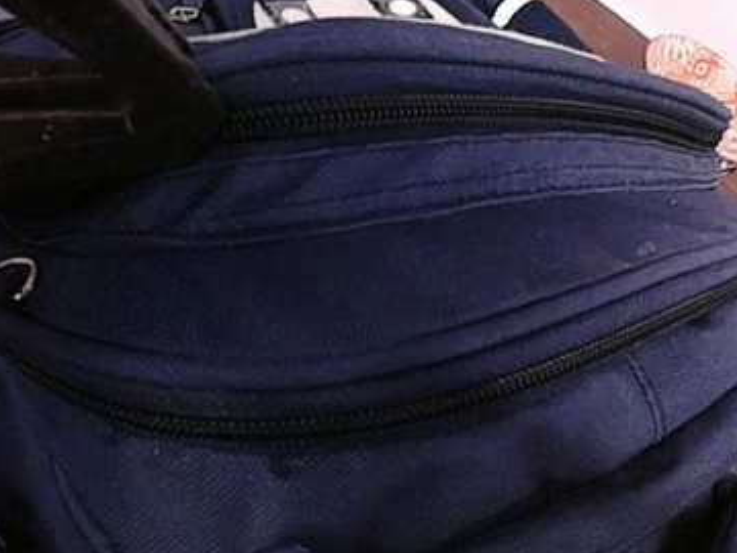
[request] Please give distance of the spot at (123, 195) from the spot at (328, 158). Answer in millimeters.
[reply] I get 38 mm.
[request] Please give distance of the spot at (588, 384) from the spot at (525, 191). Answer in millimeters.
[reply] I get 42 mm.
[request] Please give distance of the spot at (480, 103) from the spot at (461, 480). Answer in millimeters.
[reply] I get 73 mm.
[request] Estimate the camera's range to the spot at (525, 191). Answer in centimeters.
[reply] I'd say 14.5 cm.
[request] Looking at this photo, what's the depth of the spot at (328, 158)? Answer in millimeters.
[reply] Roughly 126 mm from the viewpoint.
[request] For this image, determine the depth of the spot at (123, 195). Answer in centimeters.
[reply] The camera is 11.9 cm from the spot at (123, 195).
